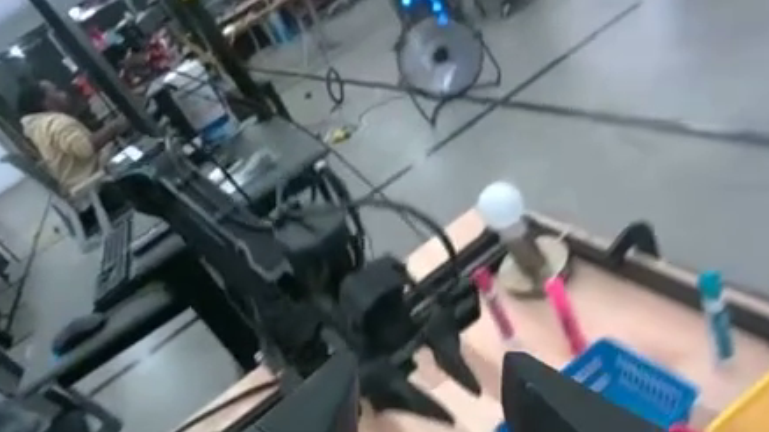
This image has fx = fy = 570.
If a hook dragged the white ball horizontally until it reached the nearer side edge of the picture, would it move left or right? Right
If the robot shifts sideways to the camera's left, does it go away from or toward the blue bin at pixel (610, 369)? Away from
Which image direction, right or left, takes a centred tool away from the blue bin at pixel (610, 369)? Left
